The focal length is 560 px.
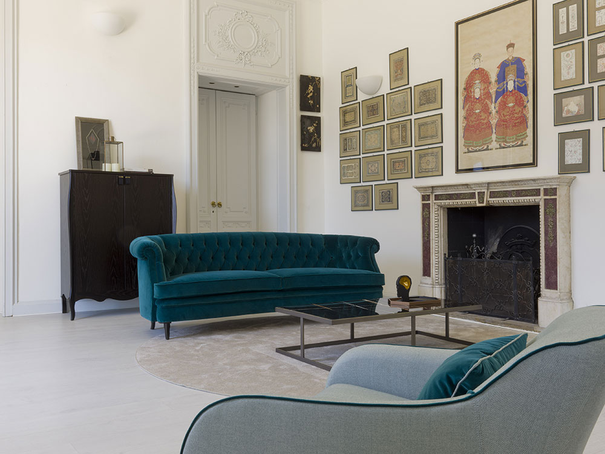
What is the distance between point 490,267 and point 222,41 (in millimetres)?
4005

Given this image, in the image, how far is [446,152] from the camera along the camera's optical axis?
5.84 meters

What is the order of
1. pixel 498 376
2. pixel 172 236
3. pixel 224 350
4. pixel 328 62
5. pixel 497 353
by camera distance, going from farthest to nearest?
1. pixel 328 62
2. pixel 172 236
3. pixel 224 350
4. pixel 497 353
5. pixel 498 376

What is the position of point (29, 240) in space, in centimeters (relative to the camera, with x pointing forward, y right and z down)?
(557, -269, 13)

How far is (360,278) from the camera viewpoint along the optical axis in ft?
16.9

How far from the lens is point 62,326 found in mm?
4906

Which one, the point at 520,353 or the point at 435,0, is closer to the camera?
the point at 520,353

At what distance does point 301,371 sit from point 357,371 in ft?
5.28

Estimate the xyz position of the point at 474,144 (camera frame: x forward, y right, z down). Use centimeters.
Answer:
(552, 168, -80)

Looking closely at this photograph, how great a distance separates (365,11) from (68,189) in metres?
4.03

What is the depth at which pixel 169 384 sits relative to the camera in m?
3.12

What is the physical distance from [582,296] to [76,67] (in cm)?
525

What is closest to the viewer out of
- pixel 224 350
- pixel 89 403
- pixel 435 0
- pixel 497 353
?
pixel 497 353

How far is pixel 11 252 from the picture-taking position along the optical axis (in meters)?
5.46

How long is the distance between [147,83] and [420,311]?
4160 millimetres

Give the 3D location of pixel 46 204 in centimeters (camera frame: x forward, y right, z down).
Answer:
(563, -256, -22)

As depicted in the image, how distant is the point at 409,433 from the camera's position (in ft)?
3.69

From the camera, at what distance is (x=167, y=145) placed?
632 cm

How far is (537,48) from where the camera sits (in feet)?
16.3

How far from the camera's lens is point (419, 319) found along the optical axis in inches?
206

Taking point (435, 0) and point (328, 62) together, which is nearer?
point (435, 0)

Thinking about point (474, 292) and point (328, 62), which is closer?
point (474, 292)

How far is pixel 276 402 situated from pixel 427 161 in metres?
5.13
